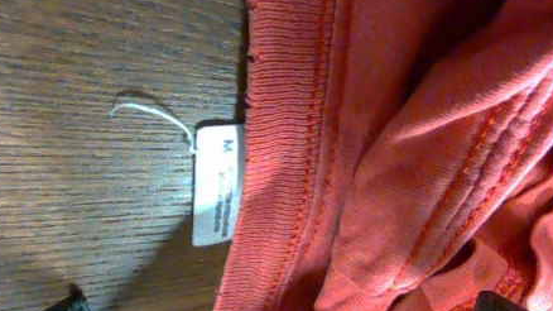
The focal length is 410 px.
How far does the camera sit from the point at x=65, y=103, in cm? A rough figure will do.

8

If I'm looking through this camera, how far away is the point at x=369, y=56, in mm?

94

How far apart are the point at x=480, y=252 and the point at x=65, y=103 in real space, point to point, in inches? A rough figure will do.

4

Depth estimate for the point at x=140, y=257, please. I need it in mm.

97

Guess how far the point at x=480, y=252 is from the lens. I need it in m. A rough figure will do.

0.11

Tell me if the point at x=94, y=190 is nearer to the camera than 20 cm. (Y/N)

Y

